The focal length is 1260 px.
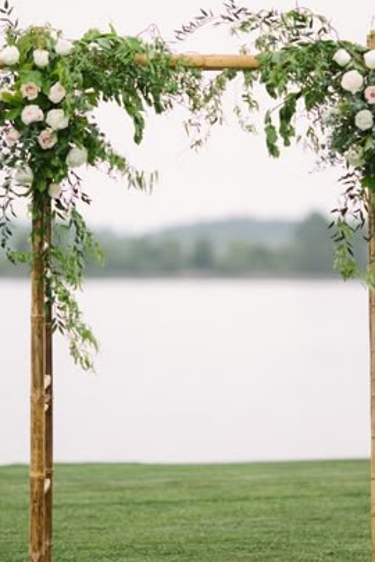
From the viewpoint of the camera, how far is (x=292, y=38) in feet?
19.9

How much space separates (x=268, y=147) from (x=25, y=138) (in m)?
1.16

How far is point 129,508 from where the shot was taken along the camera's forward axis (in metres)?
8.77

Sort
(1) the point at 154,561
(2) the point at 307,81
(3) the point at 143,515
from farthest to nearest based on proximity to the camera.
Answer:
(3) the point at 143,515 > (1) the point at 154,561 > (2) the point at 307,81

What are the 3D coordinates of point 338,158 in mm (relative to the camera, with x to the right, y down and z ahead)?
(723, -586, 5994)

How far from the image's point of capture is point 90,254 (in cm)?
602

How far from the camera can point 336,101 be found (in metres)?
5.99

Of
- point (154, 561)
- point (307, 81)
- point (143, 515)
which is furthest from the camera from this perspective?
point (143, 515)

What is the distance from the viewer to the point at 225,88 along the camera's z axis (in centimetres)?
620

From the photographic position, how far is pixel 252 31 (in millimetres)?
6096

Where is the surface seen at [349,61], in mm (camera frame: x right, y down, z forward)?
(766, -1038, 5895)

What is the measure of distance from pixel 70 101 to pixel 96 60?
0.33 meters

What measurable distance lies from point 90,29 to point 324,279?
209 feet

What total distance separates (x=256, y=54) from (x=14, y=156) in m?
1.27

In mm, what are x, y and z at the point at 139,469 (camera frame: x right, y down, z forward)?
(-408, 1607, 10785)

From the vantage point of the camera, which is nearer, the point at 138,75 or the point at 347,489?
the point at 138,75

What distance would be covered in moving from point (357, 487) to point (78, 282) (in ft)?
13.9

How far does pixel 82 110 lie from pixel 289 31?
108 cm

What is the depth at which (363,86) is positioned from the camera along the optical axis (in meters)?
5.92

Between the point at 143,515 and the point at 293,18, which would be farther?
the point at 143,515

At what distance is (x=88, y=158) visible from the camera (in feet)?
19.9

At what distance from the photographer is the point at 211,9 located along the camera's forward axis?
6077mm

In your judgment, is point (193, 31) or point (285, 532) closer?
point (193, 31)
